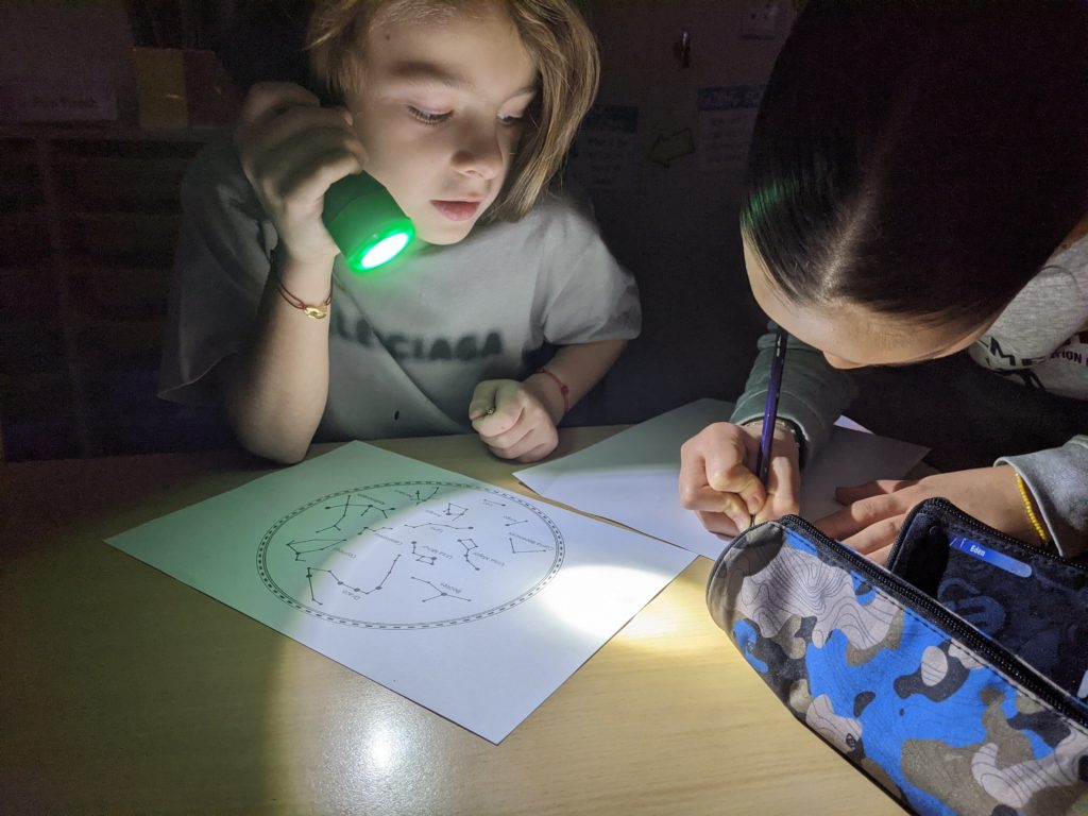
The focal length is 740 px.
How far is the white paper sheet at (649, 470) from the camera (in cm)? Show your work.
Opposite edges: (514, 475), (924, 449)
True size ~ 37.4 cm
Size in the image = sqrt((924 - 514)**2 + (475 - 449)**2) = 411 px
Depth = focal length * true size / size in the image = 740 * 37.4 / 411 = 67.3 cm
